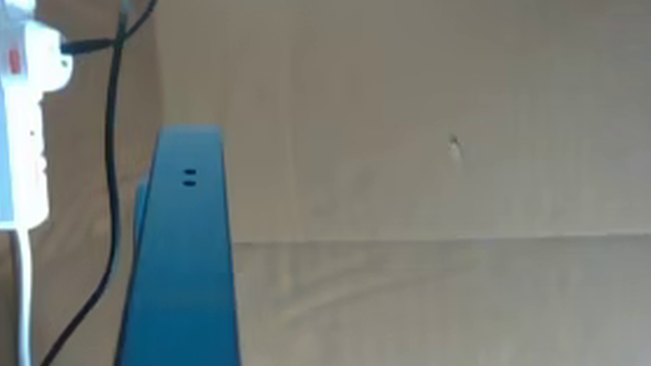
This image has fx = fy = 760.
nearer item, the surface at x=38, y=52 vs the surface at x=645, y=166 = surface at x=38, y=52
sensor-to-surface at x=320, y=241 distance (cm) = 97.0
the surface at x=477, y=22 range from camera (cm) = 91.1
Euclidean the surface at x=645, y=166–the surface at x=38, y=52 (cm) = 67.7
range to the surface at x=246, y=152 (cm) = 96.8
the surface at x=239, y=33 depth (cm) = 94.9
viewer distance to the surface at x=528, y=50 (cm) = 90.7
